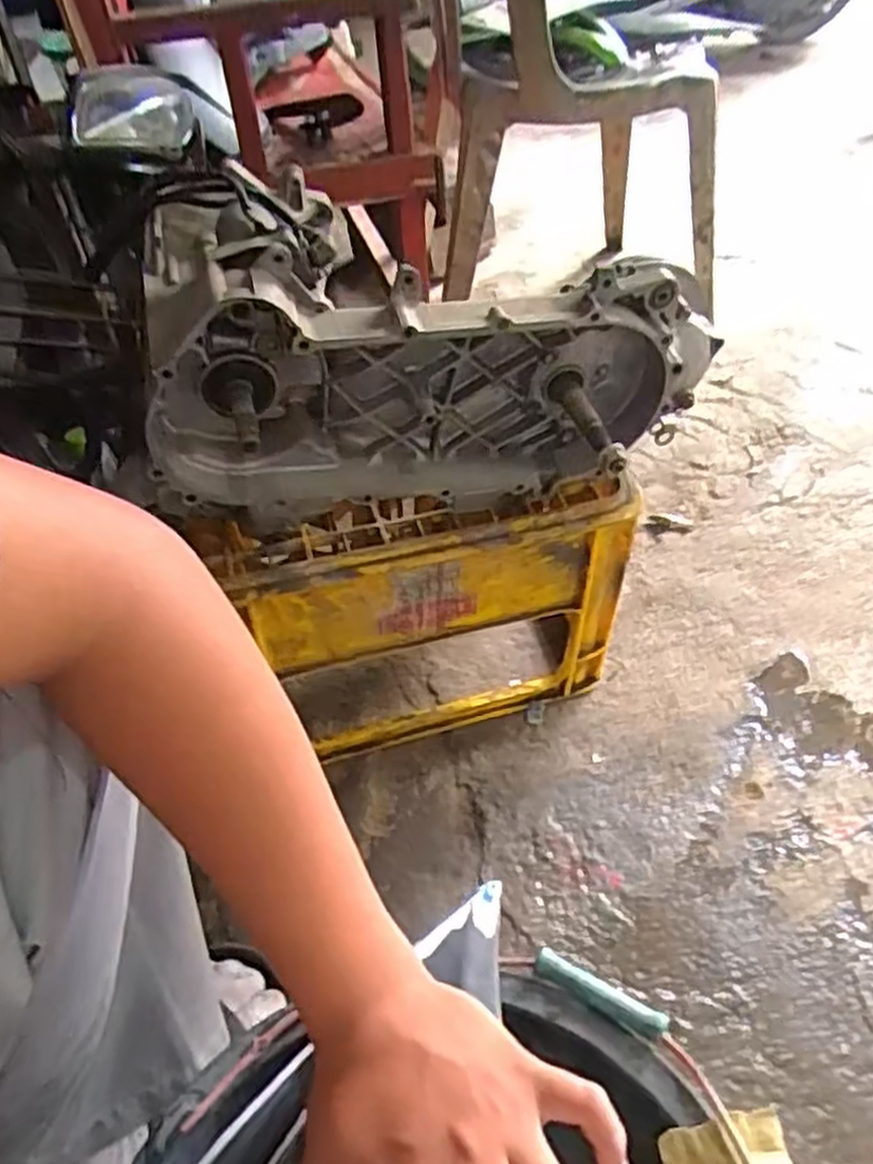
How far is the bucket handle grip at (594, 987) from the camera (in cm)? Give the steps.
Edges: (535, 956), (668, 1032)
Physical size ≈ 8.3 cm
Size in pixels = sqrt((668 - 535)^2 + (1032 - 956)^2) = 153 px
Focal length ≈ 800 px
Distance from the camera = focal length * physical size / size in pixels = 800 * 8.3 / 153 = 43.4 cm
